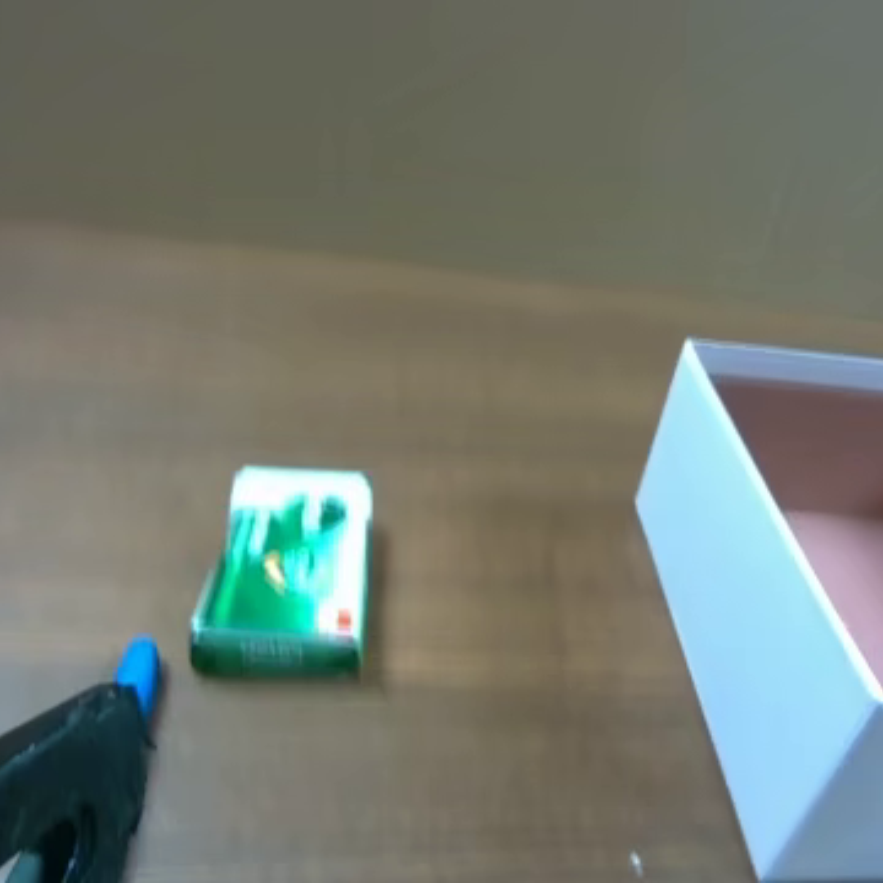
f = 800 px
If the green packet at [280, 604] were pushed sideways toward the image's middle, would it go left or right?
Answer: right
Viewing the camera frame through a mirror by mistake, on which side of the gripper would the green packet at [280, 604] seem to be, right or left?
Answer: right
